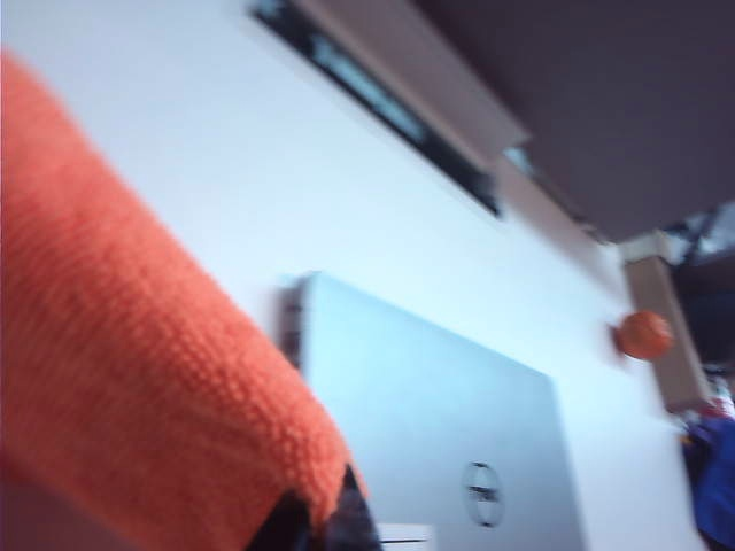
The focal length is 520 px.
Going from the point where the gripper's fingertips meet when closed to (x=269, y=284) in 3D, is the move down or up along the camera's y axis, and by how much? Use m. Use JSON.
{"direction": "up", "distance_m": 0.034}

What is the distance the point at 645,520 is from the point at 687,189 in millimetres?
490

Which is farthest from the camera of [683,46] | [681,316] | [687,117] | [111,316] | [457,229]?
[681,316]

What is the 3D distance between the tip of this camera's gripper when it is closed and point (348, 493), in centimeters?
1.0

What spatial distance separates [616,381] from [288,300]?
2.042ft

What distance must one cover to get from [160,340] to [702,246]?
3.906 feet

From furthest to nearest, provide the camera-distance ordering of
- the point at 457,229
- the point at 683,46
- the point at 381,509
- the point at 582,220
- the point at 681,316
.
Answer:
1. the point at 681,316
2. the point at 582,220
3. the point at 683,46
4. the point at 457,229
5. the point at 381,509

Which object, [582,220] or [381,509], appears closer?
[381,509]

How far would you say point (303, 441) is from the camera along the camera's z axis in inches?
3.39

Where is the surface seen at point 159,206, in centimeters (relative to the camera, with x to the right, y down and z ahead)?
(-10.7, -3.5, 25.7)

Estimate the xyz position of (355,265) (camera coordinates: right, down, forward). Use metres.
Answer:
(-0.015, -0.008, 0.368)

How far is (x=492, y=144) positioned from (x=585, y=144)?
5.58 inches

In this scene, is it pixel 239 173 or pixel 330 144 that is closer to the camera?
pixel 239 173

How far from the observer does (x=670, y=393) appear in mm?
930

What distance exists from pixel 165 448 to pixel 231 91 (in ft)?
0.899

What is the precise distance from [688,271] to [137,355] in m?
1.140

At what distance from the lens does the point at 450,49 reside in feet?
1.709

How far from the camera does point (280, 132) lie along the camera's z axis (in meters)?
0.353

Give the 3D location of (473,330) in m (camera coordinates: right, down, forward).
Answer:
(0.088, 0.048, 0.473)

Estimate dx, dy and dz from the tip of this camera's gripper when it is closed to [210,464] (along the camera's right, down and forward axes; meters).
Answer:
(-0.022, -0.002, 0.005)

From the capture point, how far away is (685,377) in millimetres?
923

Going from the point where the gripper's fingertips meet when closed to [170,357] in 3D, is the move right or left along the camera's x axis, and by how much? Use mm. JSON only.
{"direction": "left", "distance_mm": 29}

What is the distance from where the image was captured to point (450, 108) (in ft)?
1.914

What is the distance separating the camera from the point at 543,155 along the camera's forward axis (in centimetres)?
70.1

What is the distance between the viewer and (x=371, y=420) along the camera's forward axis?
11.46 inches

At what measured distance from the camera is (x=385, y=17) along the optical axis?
479 millimetres

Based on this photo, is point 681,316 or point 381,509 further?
point 681,316
